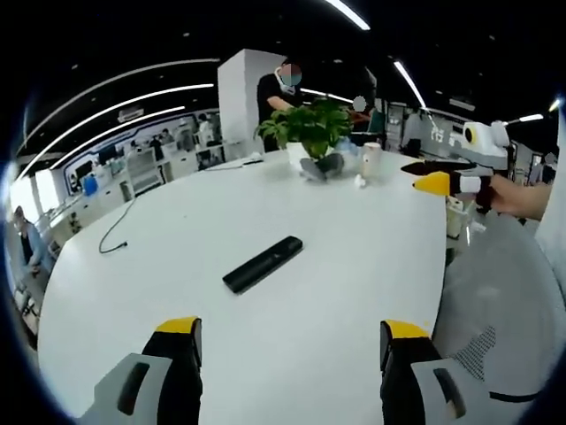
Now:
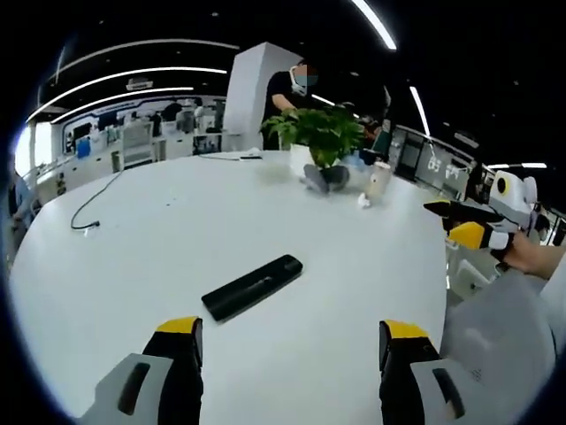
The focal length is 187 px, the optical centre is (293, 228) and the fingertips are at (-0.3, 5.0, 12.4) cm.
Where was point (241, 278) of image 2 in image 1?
[252, 259]
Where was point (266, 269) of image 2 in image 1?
[273, 249]
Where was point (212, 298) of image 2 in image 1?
[231, 277]
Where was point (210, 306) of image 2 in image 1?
[229, 283]
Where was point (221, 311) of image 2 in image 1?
[239, 285]
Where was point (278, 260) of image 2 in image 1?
[282, 242]
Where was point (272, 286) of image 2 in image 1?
[280, 260]
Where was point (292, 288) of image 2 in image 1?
[296, 261]
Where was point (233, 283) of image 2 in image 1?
[246, 264]
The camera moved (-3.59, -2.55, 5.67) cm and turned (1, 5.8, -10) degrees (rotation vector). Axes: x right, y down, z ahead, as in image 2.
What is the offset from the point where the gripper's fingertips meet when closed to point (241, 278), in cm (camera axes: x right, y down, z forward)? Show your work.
In image 1: (252, 259)
Lens distortion: too large to triangulate
Estimated depth ≈ 23.9 cm
Right of the camera ≈ -7.0 cm
Down from the camera ≈ 6.7 cm
From the fingertips = (right, down, depth) - fingertips = (-7.0, 6.7, 23.9) - (-0.3, 5.0, 12.4) = (-6.7, 1.7, 11.5) cm
If I closed now, would that point be between the fingertips? no
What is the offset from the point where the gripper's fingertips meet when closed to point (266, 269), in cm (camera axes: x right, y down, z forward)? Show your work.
In image 1: (273, 249)
Lens distortion: small
Corrected for the turn = (273, 249) rotated by (-1, -5.8, 10) degrees = (250, 247)
Disparity in y = 247 - 269 = -22 px
Pixels from centre = 247 - 228 = 19 px
Depth = (focal length × move down - pixels from centre × move ahead) / disparity = (187 × (-2.55) - 19 × 5.67) / (-22) = (-476.85 - 107.73) / (-22) = -584.58 / (-22) = 26.6 cm
Right of the camera ≈ -3.9 cm
Down from the camera ≈ 6.0 cm
From the fingertips = (right, down, depth) - fingertips = (-3.9, 6.0, 26.6) - (-0.3, 5.0, 12.4) = (-3.6, 1.0, 14.2) cm
If I closed now, would that point be between the fingertips? no
